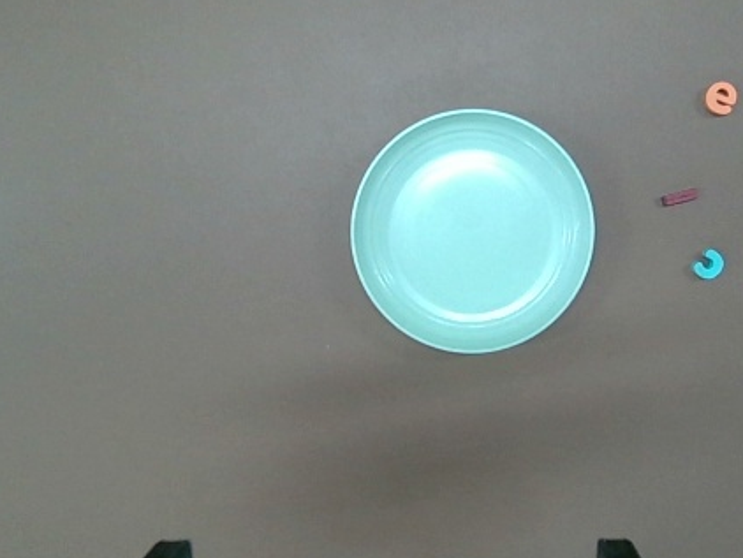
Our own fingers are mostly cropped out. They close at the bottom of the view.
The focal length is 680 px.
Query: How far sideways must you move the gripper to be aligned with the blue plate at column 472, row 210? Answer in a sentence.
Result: It comes to 0.037 meters right.
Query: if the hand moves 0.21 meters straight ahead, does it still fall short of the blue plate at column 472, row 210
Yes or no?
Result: yes
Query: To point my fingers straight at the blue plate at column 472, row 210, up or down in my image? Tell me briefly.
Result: Up.
